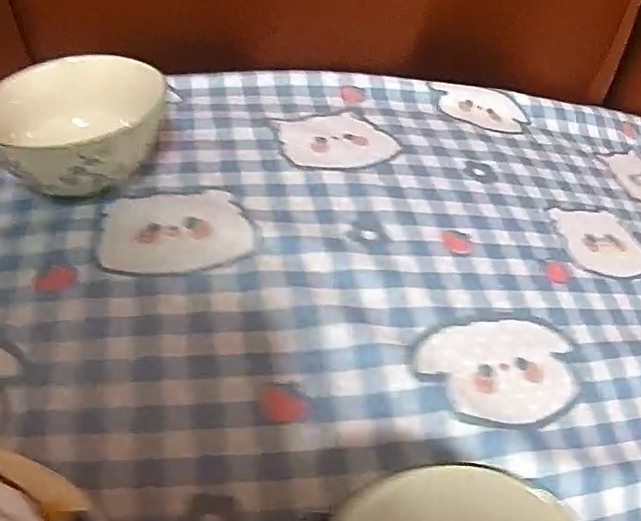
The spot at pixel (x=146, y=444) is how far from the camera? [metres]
Approximately 0.247 metres.

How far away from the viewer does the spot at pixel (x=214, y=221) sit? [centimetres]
Maybe 36.1 centimetres.

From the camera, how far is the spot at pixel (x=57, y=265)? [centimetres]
Its depth is about 31.8 centimetres.

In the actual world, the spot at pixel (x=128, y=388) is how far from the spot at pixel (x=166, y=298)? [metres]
That's roughly 0.062 metres.

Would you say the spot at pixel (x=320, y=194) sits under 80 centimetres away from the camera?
Yep

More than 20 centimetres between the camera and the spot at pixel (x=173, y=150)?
Yep

